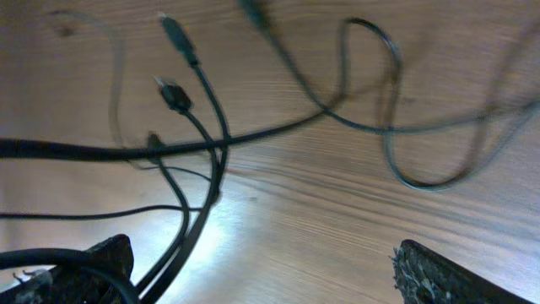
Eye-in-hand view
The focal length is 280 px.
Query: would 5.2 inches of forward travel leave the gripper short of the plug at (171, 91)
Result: Yes.
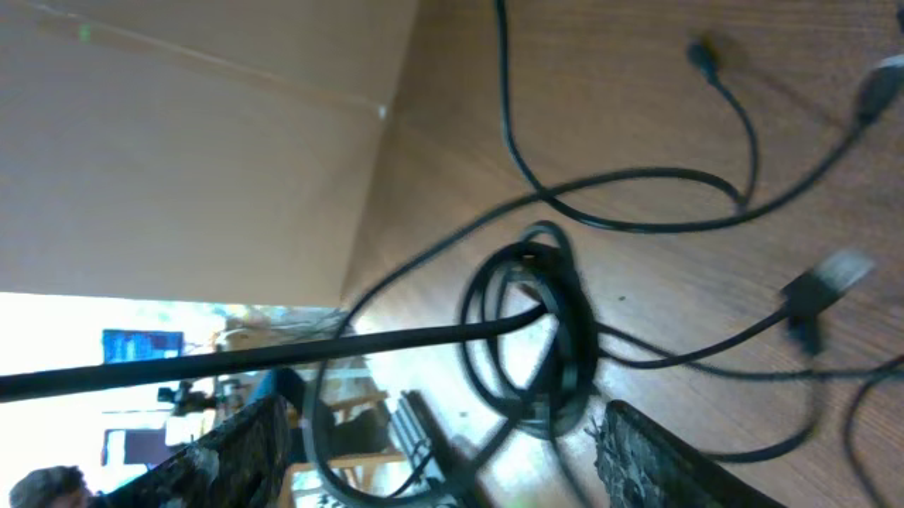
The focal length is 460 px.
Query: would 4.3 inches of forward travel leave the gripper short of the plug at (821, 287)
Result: Yes.
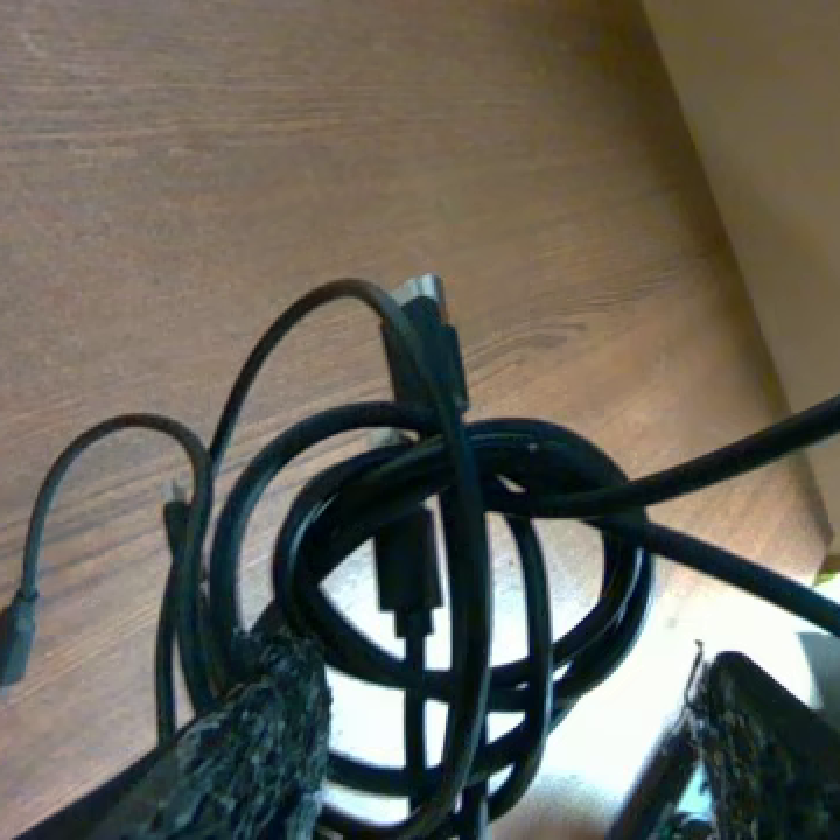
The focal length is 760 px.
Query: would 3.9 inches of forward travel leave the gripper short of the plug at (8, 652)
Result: Yes.
